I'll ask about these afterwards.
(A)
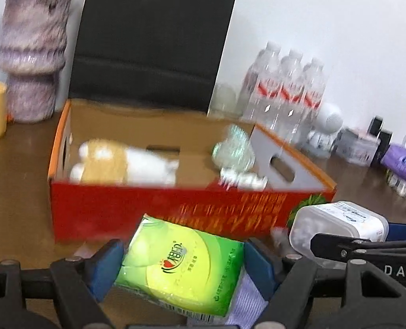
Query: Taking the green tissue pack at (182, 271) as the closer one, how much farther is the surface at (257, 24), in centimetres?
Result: Estimated 46.7 cm.
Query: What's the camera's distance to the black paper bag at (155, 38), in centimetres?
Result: 47.0 cm or so.
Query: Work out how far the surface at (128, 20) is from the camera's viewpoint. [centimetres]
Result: 44.6 cm.
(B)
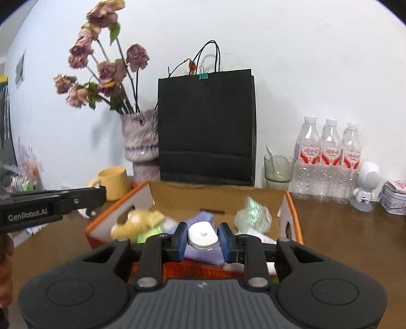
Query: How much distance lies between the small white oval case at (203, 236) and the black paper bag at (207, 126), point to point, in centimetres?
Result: About 35.6 cm, straight-line.
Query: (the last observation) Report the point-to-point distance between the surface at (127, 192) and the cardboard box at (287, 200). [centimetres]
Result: 44.8 cm or so.
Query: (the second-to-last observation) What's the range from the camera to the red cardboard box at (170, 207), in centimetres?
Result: It's about 27.1 cm away.
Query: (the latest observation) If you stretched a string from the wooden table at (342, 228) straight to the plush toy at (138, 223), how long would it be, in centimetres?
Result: The distance is about 43.9 cm.
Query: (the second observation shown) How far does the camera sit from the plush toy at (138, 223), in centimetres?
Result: The camera is 31.8 cm from the plush toy at (138, 223).
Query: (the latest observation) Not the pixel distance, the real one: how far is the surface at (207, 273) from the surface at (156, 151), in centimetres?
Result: Just about 42.1 cm.
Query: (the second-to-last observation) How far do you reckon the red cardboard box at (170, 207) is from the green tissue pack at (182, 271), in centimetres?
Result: Estimated: 13.3 cm.
